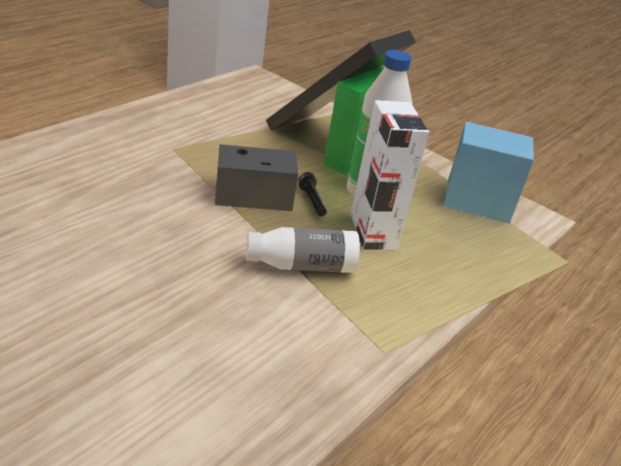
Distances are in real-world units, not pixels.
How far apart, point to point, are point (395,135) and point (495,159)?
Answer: 0.19 metres
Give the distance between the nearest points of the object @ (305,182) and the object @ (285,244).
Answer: 0.06 metres
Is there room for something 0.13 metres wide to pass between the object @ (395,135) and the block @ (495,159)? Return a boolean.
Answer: false
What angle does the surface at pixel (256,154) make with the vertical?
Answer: 90 deg
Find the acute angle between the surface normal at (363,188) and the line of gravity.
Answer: 90 deg
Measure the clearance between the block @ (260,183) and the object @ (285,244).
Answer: 0.08 metres
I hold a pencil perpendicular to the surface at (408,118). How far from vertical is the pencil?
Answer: 0 deg
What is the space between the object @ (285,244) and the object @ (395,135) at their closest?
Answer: 0.02 metres
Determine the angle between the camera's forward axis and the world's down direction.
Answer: 55 deg
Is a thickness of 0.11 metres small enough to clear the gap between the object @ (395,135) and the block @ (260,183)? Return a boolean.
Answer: false
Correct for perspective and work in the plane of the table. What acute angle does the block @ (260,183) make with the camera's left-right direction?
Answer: 4 deg
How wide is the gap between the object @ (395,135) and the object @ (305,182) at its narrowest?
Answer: 0.03 metres
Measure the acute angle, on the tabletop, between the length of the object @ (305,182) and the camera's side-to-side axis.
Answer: 74 deg
